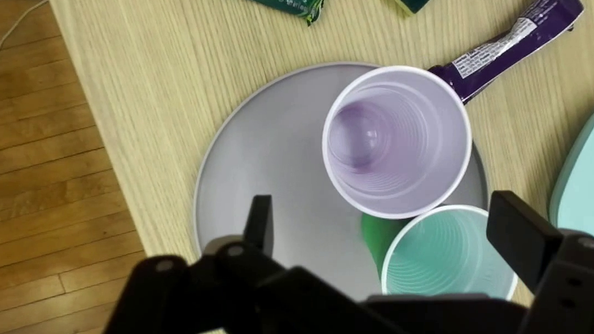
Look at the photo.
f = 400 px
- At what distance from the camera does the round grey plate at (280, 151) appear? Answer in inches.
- 14.1 in
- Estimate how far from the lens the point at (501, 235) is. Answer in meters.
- 0.150 m
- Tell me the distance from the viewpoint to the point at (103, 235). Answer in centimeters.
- 110.6 cm
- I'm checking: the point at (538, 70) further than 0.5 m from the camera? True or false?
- false
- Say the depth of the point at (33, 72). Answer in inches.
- 40.5 in
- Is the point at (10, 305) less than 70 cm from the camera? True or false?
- false
